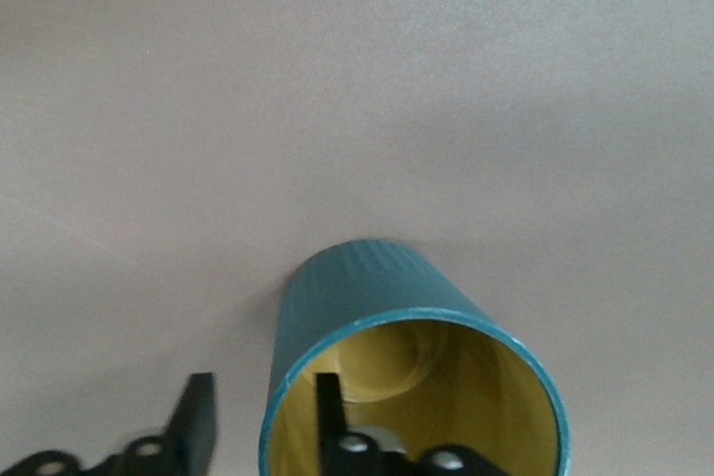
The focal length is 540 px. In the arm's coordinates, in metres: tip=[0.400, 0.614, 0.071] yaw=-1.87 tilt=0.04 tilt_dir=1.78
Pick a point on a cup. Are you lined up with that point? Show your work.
Cup: at (380, 287)
Where the gripper would land: (263, 401)
Offset right in the picture ≈ 0.037 m
Offset up in the picture ≈ 0.032 m
Picture right, in the arm's axes = (cos(yaw), sin(yaw)) = (cos(-1.87), sin(-1.87)) = (-0.295, -0.956)
Picture up, in the arm's axes = (-sin(yaw), cos(yaw)) = (0.956, -0.295)
Move = offset right × picture right + offset up × picture up = 0.037 × (-0.295, -0.956) + 0.032 × (0.956, -0.295) = (0.020, -0.045) m
Goal = tip + move = (0.400, 0.614) + (0.020, -0.045) = (0.420, 0.569) m
Distance to move = √(0.020² + (-0.045)²) = 0.049 m
Lined up (within 0.02 m)? 0.049 ≥ 0.02, so no
